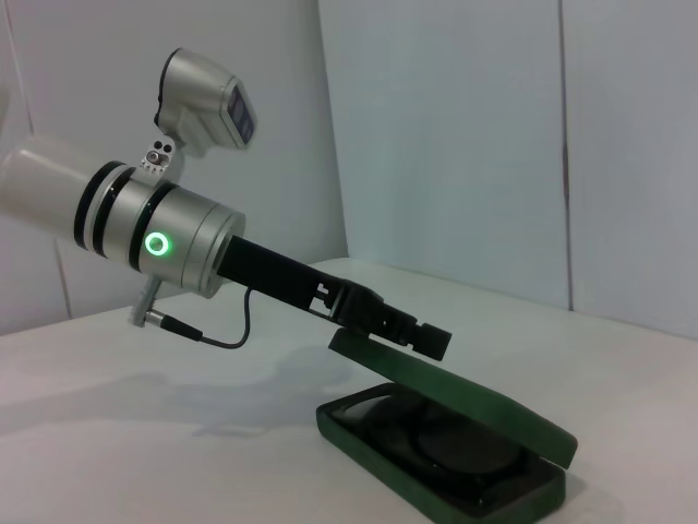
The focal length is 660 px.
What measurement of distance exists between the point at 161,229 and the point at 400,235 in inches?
20.71

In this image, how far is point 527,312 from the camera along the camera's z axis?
665mm

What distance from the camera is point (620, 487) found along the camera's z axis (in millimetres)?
369

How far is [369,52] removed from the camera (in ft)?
2.696

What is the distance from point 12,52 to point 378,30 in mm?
405

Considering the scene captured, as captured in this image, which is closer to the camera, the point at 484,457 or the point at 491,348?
the point at 484,457

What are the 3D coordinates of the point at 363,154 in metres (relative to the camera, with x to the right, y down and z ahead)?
(0.010, -0.146, 0.882)

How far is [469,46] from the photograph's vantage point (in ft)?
2.223

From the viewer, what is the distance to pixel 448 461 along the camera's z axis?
370mm

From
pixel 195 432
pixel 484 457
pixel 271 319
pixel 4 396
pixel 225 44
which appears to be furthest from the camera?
pixel 225 44

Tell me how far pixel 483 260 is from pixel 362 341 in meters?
0.369

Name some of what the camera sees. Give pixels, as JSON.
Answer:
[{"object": "glasses", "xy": [436, 438]}]

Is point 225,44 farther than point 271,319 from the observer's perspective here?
Yes

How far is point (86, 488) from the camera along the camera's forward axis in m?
0.412

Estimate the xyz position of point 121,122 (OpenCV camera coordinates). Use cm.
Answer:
(-27.5, -16.6, 78.2)

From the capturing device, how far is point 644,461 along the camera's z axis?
0.391 metres

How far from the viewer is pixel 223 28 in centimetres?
83.8

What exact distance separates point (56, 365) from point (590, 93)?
1.784 ft
